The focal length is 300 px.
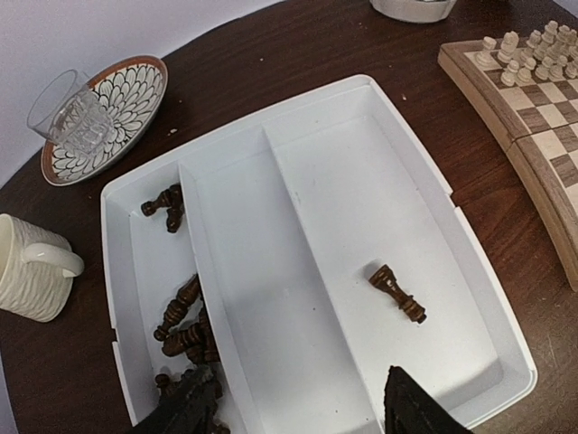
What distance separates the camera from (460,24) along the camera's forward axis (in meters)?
0.32

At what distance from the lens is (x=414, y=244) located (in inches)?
8.65

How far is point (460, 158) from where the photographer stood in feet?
0.80

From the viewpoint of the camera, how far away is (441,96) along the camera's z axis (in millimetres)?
274

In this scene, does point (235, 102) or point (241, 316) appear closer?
point (241, 316)

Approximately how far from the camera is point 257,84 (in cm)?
31.8

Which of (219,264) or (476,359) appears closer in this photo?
(476,359)

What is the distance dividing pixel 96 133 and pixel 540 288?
477mm

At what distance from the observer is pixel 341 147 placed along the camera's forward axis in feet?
0.86

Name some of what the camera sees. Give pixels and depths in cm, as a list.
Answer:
- white tray (272, 118): 24.3 cm

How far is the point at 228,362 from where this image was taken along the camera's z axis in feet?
0.61

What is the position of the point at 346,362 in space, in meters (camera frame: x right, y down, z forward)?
(0.034, 0.095, 0.196)

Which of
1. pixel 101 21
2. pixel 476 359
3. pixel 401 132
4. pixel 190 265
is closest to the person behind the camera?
pixel 476 359

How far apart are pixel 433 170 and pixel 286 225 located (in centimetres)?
12.0

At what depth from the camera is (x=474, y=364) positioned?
0.585ft

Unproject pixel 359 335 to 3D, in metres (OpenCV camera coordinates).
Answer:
(0.044, 0.077, 0.202)

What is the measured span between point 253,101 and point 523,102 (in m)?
0.28

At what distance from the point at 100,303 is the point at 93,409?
10.6cm
